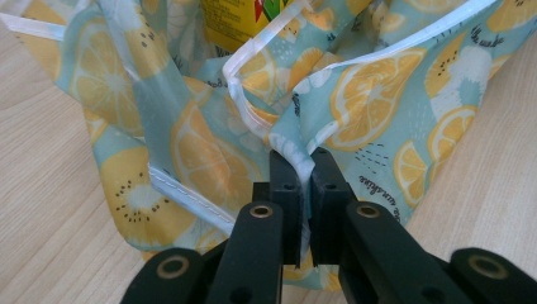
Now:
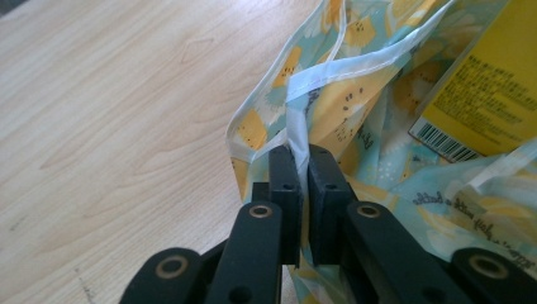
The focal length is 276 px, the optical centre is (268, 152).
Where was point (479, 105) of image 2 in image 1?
[220, 14]
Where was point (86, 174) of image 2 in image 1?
out of view
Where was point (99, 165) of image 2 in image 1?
out of view
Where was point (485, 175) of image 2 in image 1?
[240, 66]
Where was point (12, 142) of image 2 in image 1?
out of view
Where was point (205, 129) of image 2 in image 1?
[43, 85]
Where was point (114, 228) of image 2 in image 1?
out of view
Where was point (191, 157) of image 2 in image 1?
[29, 109]
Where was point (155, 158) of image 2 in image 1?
out of view
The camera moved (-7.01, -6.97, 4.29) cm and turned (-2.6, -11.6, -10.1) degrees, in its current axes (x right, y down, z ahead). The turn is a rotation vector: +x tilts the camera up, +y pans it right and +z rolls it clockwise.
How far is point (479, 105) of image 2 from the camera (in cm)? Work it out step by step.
Same point in image 1: (220, 14)
Lens distortion: small
With the camera's turn undone = (220, 14) rotated by (2.6, 11.6, 10.1) degrees = (302, -3)
Shift in x = 302 − 479 = -177 px
Pixels from centre = 302 − 268 = 34 px
Depth = (focal length × move right − pixels from centre × move ahead) ÷ shift = (276 × (-7.01) − 34 × 4.29) ÷ (-177) = (-1934.76 − 145.86) ÷ (-177) = -2080.62 ÷ (-177) = 11.8 cm
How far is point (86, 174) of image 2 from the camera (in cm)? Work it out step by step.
Same point in image 1: out of view, so can't triangulate
Depth by eye ≈ 18.7 cm
